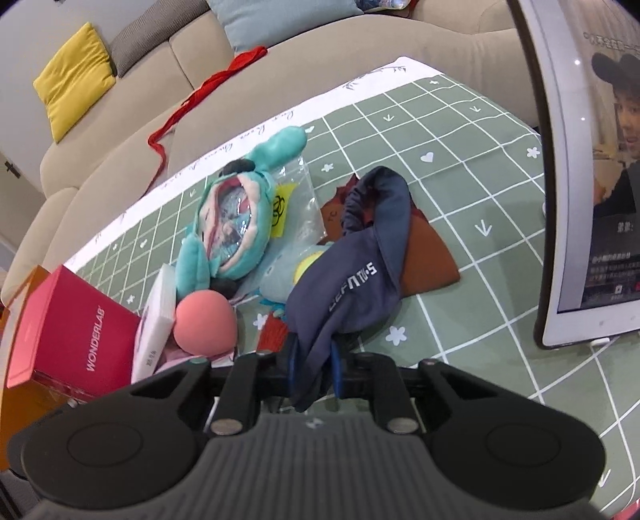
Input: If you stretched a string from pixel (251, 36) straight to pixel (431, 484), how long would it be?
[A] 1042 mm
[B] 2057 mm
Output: A
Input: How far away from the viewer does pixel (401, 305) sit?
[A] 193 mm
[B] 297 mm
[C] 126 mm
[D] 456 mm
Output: A
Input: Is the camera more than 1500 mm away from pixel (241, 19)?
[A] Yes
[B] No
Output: B
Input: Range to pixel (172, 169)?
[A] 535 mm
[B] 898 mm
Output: A
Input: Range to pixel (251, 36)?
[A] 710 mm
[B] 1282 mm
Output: A
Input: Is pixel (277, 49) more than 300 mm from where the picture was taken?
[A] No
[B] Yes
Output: B
